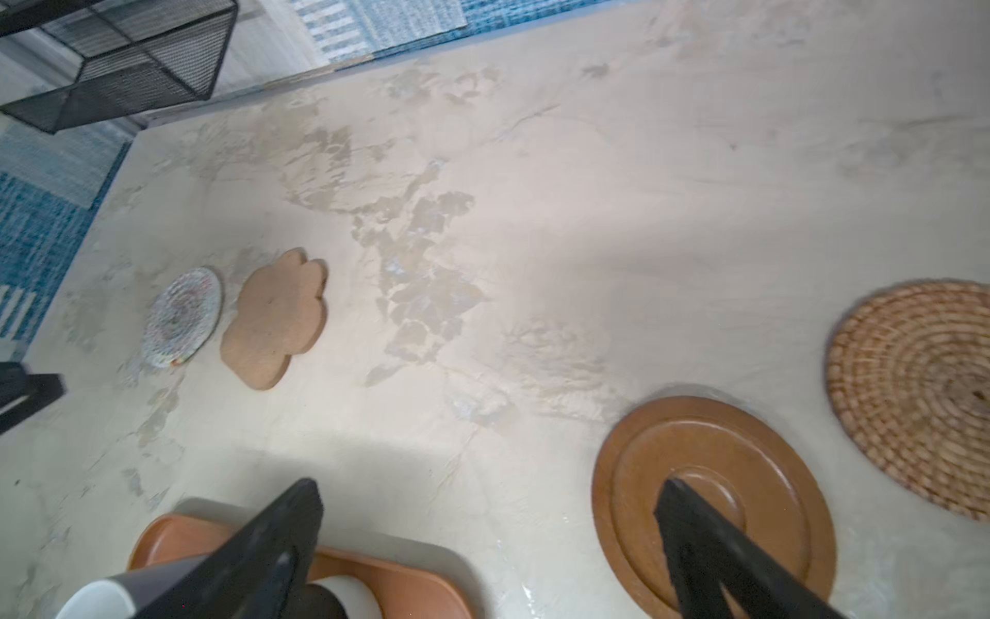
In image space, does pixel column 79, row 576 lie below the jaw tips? Yes.
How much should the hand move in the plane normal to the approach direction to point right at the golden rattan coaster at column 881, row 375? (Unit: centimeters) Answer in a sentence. The in-plane displacement from the gripper axis to the golden rattan coaster at column 881, row 375 amounts to 20.4 centimeters right and 2.3 centimeters down.
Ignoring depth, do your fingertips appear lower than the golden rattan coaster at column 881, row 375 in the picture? Yes.
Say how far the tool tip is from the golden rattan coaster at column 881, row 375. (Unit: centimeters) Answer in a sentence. The golden rattan coaster at column 881, row 375 lies roughly 22.1 centimeters from the fingertips.
